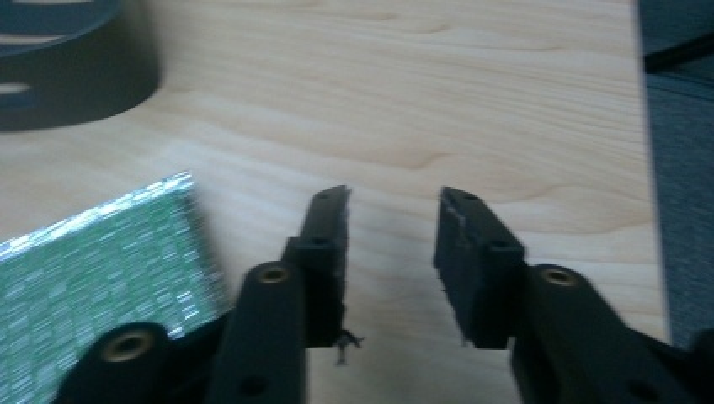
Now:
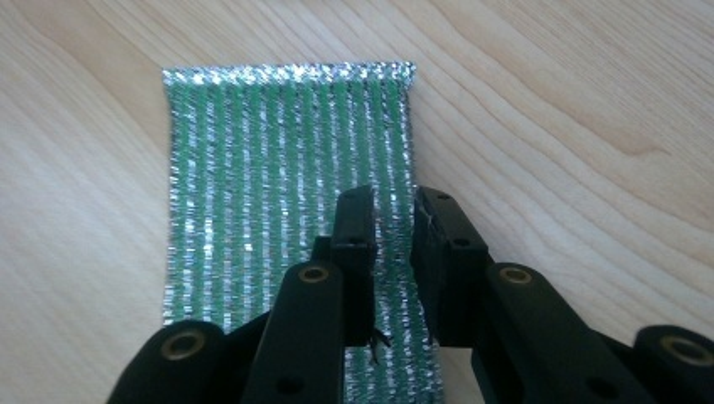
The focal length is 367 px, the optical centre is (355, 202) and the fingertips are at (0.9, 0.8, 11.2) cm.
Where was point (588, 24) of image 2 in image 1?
[344, 86]
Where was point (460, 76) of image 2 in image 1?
[248, 165]
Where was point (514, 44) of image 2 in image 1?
[288, 123]
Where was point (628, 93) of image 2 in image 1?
[397, 123]
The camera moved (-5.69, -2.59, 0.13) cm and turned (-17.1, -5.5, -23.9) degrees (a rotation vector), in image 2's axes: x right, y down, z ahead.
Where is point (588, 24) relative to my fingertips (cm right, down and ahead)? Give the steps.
Match in image 1: (344, 86)
Lens distortion: small
Without the rotation = (344, 86) rotated by (17.1, 5.5, 23.9) degrees = (461, -35)
Parallax in x = 461 - 588 = -127 px
Pixels from centre = 461 - 355 = 106 px
Depth = (focal length * move right - pixels from centre * move ahead) / parallax = (367 * (-5.69) - 106 * 0.13) / (-127) = (-2088.23 - 13.78) / (-127) = -2102.01 / (-127) = 16.6 cm
Right of the camera ≈ 10.7 cm
Down from the camera ≈ -8.1 cm
Offset = (right, down, depth) - fingertips = (10.7, -8.1, 16.6) - (0.9, 0.8, 11.2) = (9.8, -8.9, 5.4) cm
Would the fingertips close on that exact spot? no
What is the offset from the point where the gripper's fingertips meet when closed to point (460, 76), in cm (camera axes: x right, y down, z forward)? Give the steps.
Match in image 1: (248, 165)
Lens distortion: small
Without the rotation = (248, 165) rotated by (17.1, 5.5, 23.9) degrees = (326, 15)
Parallax in x = 326 - 460 = -134 px
Pixels from centre = 326 - 355 = -29 px
Depth = (focal length * move right - pixels from centre * move ahead) / parallax = (367 * (-5.69) - (-29) * 0.13) / (-134) = (-2088.23 - (-3.77)) / (-134) = -2084.46 / (-134) = 15.6 cm
Right of the camera = (x - centre x) * depth / focal length = (460 - 355) * 15.6 / 367 = 4.5 cm
Down from the camera = (y - centre y) * depth / focal length = (76 - 202) * 15.6 / 367 = -5.4 cm
Offset = (right, down, depth) - fingertips = (4.5, -5.4, 15.6) - (0.9, 0.8, 11.2) = (3.6, -6.2, 4.4) cm
Would the fingertips close on that exact spot? no
